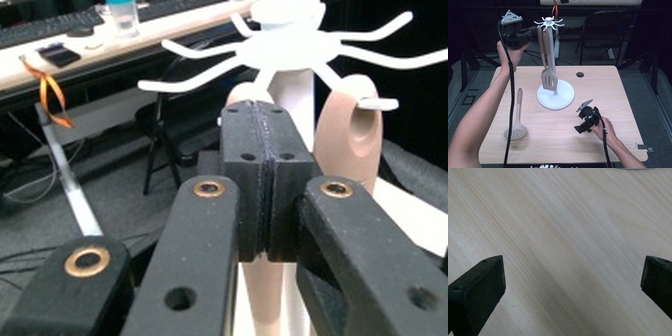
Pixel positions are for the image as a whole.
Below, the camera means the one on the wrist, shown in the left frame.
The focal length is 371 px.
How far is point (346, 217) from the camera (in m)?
0.07
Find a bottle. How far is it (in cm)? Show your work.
Location: (121, 9)
Edges: (110, 11), (137, 9)
Apparent span = √((137 − 110)² + (11 − 9)²) = 27 px
Actual span ≈ 8.4 cm
Depth = focal length × actual span ÷ apparent span = 371 × 8.4 ÷ 27 = 115.4 cm
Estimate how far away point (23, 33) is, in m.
1.31
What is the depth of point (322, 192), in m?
0.08
